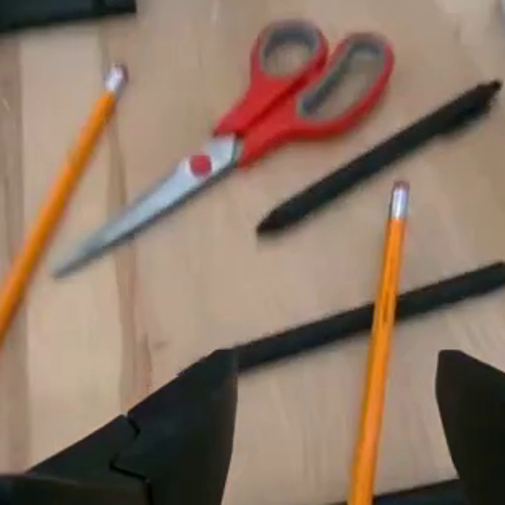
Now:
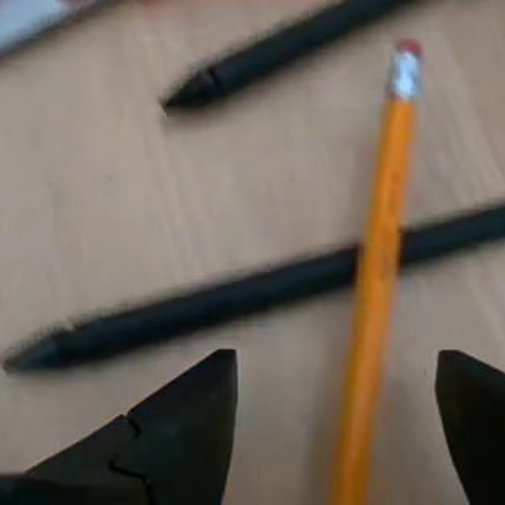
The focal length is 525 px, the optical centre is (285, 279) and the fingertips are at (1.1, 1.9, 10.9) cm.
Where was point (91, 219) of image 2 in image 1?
[219, 299]
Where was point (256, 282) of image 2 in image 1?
[310, 328]
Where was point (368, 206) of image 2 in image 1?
[378, 280]
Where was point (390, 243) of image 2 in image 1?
[390, 302]
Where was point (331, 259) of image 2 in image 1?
[356, 312]
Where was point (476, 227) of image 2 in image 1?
[449, 289]
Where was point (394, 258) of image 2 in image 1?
[392, 311]
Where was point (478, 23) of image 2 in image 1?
[456, 157]
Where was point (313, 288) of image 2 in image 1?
[346, 331]
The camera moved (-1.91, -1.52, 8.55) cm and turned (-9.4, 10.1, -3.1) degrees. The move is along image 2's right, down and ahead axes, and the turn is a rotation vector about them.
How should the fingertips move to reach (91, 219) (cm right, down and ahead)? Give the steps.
In image 1: (219, 299)
Lens distortion: small
With the camera's turn undone = (219, 299) rotated by (9.4, -10.1, 3.1) degrees = (122, 205)
Parallax in x = 122 − 91 = 31 px
Pixels from centre = 122 − 285 = -163 px
Depth = (focal length × move right − pixels from centre × move ahead) ÷ parallax = (525 × (-1.91) − (-163) × 8.55) ÷ 31 = (-1002.75 − (-1393.65)) ÷ 31 = 390.9 ÷ 31 = 12.6 cm
Right of the camera = (x − centre x) × depth ÷ focal length = (91 − 285) × 12.6 ÷ 525 = -4.7 cm
Down from the camera = (y − centre y) × depth ÷ focal length = (219 − 279) × 12.6 ÷ 525 = -1.4 cm
From the fingertips = (right, down, depth) − fingertips = (-4.7, -1.4, 12.6) − (1.1, 1.9, 10.9) = (-5.8, -3.3, 1.7) cm
Between the fingers? no
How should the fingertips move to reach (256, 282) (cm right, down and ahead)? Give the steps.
In image 1: (310, 328)
Lens distortion: small
With the camera's turn undone = (310, 328) rotated by (9.4, -10.1, 3.1) degrees = (217, 240)
Parallax in y = 240 − 282 = -42 px
Pixels from centre = 240 − 279 = -39 px
Depth = (focal length × move down − pixels from centre × move ahead) ÷ parallax = (525 × (-1.52) − (-39) × 8.55) ÷ (-42) = (-798 − (-333.45)) ÷ (-42) = -464.55 ÷ (-42) = 11.1 cm
Right of the camera = (x − centre x) × depth ÷ focal length = (256 − 285) × 11.1 ÷ 525 = -0.6 cm
Down from the camera = (y − centre y) × depth ÷ focal length = (282 − 279) × 11.1 ÷ 525 = 0.1 cm
From the fingertips = (right, down, depth) − fingertips = (-0.6, 0.1, 11.1) − (1.1, 1.9, 10.9) = (-1.7, -1.8, 0.2) cm
Between the fingers? maybe
